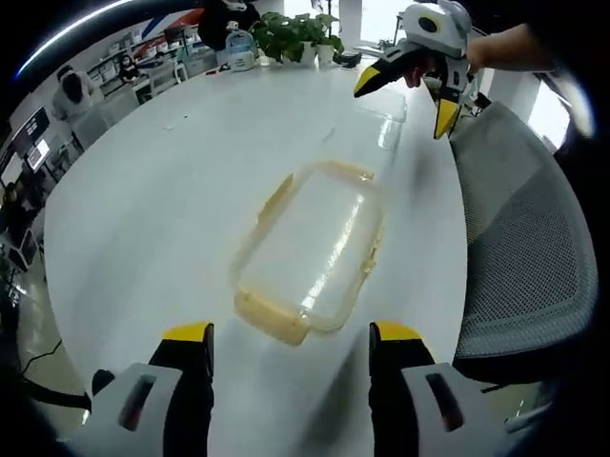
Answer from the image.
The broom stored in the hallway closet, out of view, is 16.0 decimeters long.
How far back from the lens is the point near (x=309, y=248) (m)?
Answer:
Approx. 0.180 metres.
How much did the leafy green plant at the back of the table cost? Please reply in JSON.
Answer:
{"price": null, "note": "The plant's price can't be told from the photo."}
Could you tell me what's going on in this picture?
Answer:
A gripper with yellow-tipped fingers is over a white table holding a clear rectangular container with yellowish edges, while another similar gripper is held at the upper right in a busy indoor workspace.
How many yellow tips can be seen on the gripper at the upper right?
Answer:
Two yellow tips
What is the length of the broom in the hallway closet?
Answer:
16.0 decimeters
